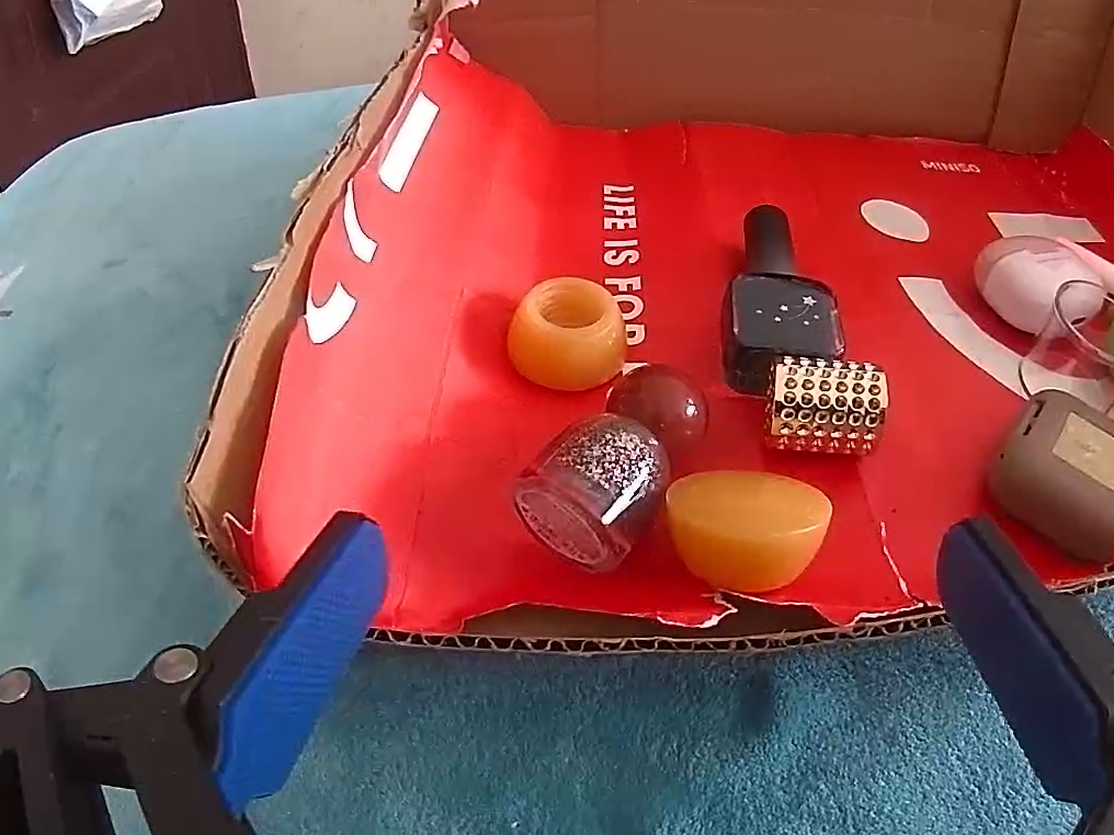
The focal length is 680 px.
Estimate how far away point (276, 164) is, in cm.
30.7
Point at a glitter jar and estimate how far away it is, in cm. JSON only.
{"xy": [594, 496], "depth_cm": 14.2}
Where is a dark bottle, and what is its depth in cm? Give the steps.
Position in the image: (781, 310)
Edges: (725, 300), (837, 300)
Apparent span = 837 - 725 = 112 px
Physical span: about 3.4 cm
Depth = focal length * physical span / apparent span = 680 * 3.4 / 112 = 20.6 cm
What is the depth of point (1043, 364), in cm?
21.4
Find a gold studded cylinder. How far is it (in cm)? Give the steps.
Position in the image: (827, 405)
Edges: (823, 455), (830, 360)
Apparent span = sqrt((830 - 823)^2 + (455 - 360)^2) = 95 px
Physical span: about 2.5 cm
Depth = focal length * physical span / apparent span = 680 * 2.5 / 95 = 17.9 cm
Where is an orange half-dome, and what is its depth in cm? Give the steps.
Position in the image: (748, 529)
Edges: (668, 532), (827, 532)
Apparent span = 827 - 668 = 159 px
Physical span: about 3.5 cm
Depth = focal length * physical span / apparent span = 680 * 3.5 / 159 = 15.0 cm
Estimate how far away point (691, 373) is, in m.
0.20
